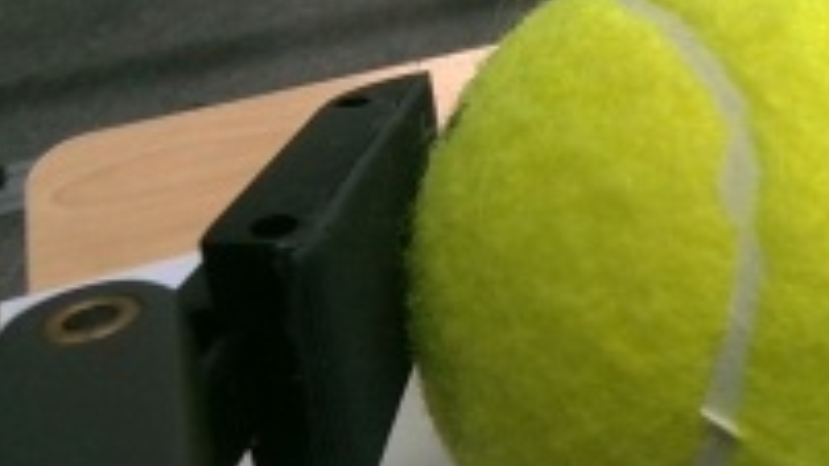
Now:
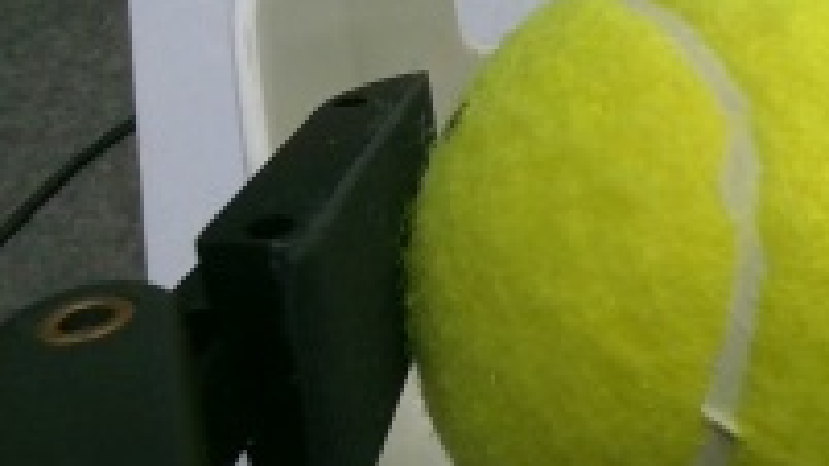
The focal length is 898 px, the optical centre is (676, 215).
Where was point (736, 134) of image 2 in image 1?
moved
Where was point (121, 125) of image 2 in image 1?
out of view
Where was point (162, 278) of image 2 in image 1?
out of view
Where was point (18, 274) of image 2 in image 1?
out of view
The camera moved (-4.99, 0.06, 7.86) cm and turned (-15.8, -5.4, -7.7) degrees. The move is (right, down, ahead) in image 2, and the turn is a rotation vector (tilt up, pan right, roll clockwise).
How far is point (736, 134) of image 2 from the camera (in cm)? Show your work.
In image 1: it moved, so can't triangulate
Depth by eye ≈ 7.3 cm
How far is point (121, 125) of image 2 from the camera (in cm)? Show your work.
In image 1: out of view, so can't triangulate
Depth by eye ≈ 94.3 cm
